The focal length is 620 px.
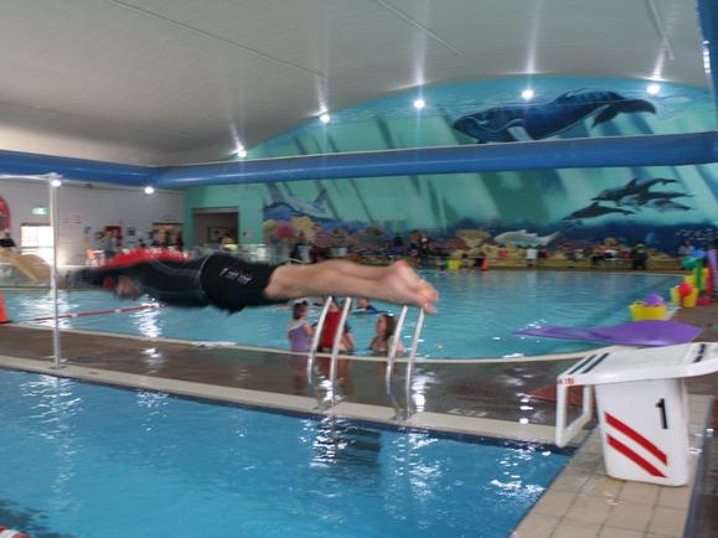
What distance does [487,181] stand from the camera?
24653mm

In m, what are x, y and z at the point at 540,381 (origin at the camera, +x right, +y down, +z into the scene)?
(1.78, 1.11, 6.13)

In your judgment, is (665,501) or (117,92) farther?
(117,92)

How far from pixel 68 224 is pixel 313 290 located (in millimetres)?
24283

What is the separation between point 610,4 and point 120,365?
1389cm

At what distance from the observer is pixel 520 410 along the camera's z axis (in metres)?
5.13

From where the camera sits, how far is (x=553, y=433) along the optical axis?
4518mm

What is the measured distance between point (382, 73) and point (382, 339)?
15829 millimetres

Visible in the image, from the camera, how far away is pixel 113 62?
16246 mm

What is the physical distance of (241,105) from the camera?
2193cm

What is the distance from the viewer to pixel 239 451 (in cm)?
445

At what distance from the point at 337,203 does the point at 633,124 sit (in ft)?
39.5

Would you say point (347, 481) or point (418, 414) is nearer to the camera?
point (347, 481)

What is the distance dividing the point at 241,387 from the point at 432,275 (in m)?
15.1

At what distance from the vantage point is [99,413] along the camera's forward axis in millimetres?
5389

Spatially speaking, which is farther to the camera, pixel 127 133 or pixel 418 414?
pixel 127 133

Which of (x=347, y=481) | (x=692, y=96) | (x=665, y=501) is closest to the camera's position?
(x=665, y=501)

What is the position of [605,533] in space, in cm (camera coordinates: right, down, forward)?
(117, 126, 296)

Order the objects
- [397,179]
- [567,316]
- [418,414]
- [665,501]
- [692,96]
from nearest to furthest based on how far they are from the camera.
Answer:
[665,501] → [418,414] → [567,316] → [692,96] → [397,179]

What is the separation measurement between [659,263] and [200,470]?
21571 millimetres

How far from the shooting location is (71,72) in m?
16.3

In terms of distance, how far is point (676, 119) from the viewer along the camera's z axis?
71.8 feet

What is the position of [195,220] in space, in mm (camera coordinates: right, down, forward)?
(-8085, -2419, 30289)
